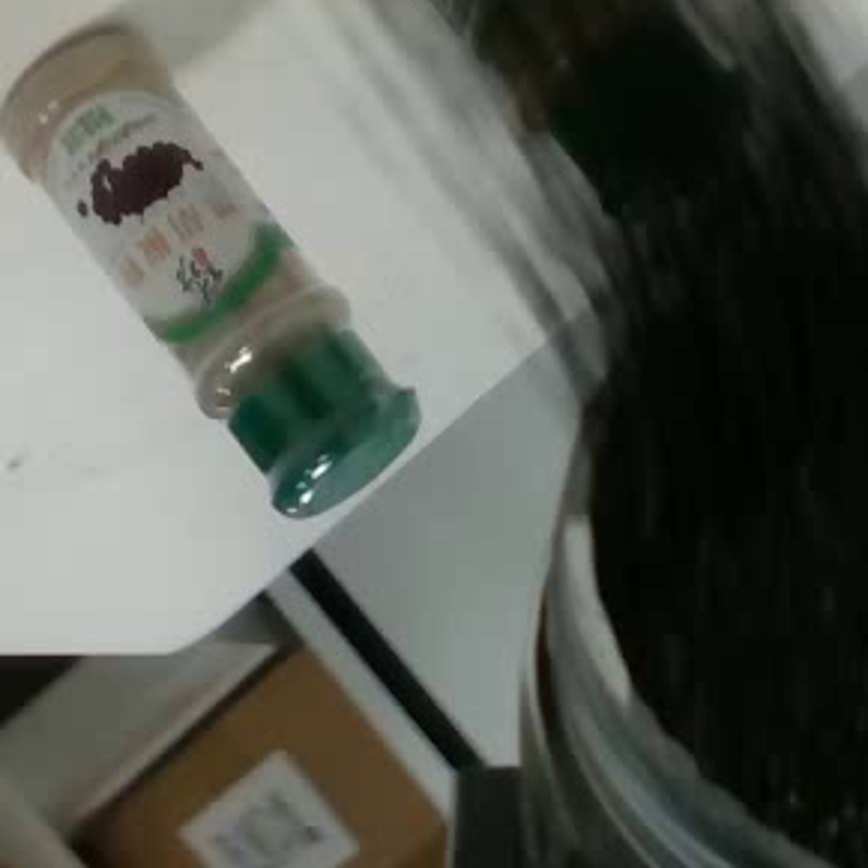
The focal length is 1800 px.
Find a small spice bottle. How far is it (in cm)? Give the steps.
Pixel: (100, 127)
Endpoints: (48, 53), (367, 479)
Span in the image = sqrt((367 - 48)^2 + (479 - 53)^2) = 532 px
Actual span ≈ 10.7 cm
Distance = focal length * actual span / span in the image = 1800 * 10.7 / 532 = 36.2 cm
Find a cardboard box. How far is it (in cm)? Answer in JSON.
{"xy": [285, 815], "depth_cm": 135.1}
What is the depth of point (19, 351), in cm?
47.2
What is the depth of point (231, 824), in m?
1.361
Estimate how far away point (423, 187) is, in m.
0.561
